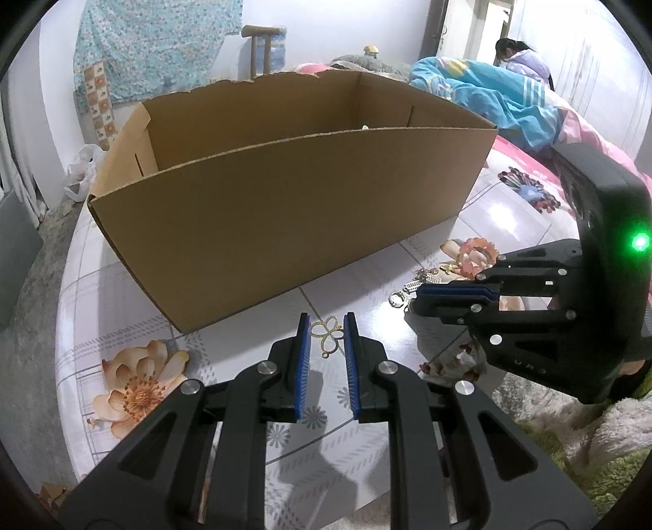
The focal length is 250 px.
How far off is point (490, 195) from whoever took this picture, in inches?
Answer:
It's about 10.8 in away.
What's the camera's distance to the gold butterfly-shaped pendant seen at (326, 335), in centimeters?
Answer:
The camera is 15.8 cm from the gold butterfly-shaped pendant seen at (326, 335).
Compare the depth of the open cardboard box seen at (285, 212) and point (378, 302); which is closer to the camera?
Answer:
The nearer one is the open cardboard box seen at (285, 212).
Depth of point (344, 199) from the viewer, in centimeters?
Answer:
It's 13.6 cm away.
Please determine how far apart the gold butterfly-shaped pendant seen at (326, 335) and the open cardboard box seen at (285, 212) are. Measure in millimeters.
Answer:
I get 84 mm.
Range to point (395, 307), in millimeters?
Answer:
176 mm from the camera.
